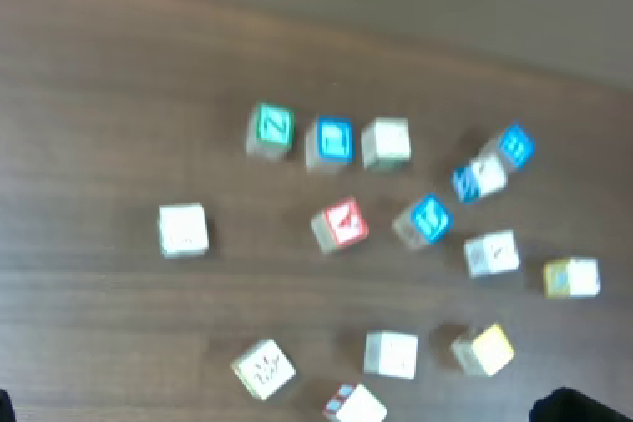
Determine which of the whitish cube near (261, 367) and the blue-faced cube near (421, 224) is closer to the gripper's fingertips and name it.
(A) the blue-faced cube (B) the whitish cube
Answer: (B) the whitish cube
In this view, is the yellowish cube near (485, 351) located to the left of the fingertips?
(A) No (B) Yes
Answer: (A) No
Assuming the blue-faced cube near (421, 224) stays put, should the yellowish cube near (485, 351) be carried down or up in the picture to reach it?
(A) down (B) up
Answer: (B) up
